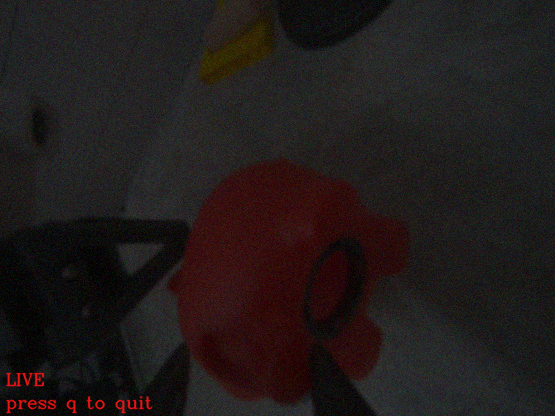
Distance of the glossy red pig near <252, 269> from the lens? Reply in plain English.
Around 3.1 in.
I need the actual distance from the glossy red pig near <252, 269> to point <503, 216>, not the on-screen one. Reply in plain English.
5.4 in
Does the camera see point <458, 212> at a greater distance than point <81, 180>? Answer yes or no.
No.
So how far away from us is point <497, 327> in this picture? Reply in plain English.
Maybe 5.1 in.
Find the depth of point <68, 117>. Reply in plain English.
About 13.4 in.
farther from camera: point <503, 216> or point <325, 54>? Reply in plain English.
Point <325, 54> is farther.
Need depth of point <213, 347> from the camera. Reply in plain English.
It's 3.3 in away.
